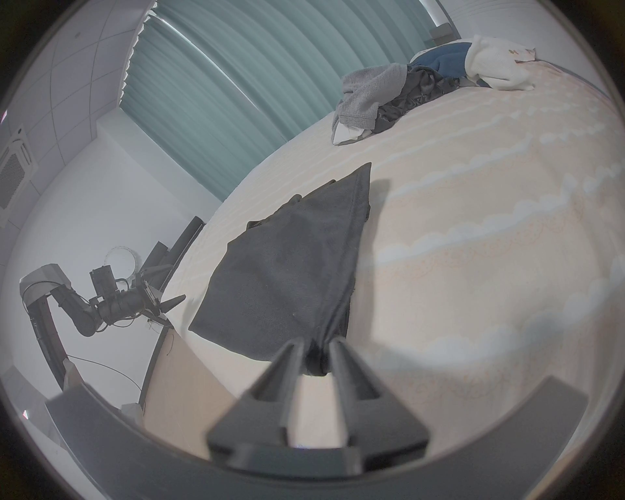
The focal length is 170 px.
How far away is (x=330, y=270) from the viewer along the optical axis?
14.3 centimetres

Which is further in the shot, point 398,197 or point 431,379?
point 398,197

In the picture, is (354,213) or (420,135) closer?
(354,213)

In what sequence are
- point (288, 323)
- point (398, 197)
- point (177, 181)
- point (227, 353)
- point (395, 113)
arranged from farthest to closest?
point (177, 181) → point (395, 113) → point (227, 353) → point (398, 197) → point (288, 323)

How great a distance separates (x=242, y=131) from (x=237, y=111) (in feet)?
0.739

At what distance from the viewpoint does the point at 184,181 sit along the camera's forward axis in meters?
2.068

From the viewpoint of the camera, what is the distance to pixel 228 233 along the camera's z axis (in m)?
0.516

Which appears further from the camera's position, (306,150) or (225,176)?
(225,176)

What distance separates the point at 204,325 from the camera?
23.5cm

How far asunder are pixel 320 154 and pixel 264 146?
1.616 meters

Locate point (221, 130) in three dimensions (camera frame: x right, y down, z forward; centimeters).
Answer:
(-103.8, -136.6, 153.2)

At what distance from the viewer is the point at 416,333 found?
84mm

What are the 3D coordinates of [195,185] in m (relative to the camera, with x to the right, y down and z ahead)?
(-1.813, -1.015, 2.203)

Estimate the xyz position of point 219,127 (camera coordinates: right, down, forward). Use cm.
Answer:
(-104.2, -139.3, 149.6)

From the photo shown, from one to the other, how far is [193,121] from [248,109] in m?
0.813

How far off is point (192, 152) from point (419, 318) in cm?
280.8

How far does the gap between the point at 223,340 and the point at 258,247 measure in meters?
0.137

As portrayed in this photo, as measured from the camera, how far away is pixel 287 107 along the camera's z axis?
4.157ft

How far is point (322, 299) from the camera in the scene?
13.1 centimetres

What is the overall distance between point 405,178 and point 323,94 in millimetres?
1574

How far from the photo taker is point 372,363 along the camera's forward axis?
8.9cm

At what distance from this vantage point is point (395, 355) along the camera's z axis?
3.29 inches

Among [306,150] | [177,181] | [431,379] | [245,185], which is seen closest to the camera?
[431,379]
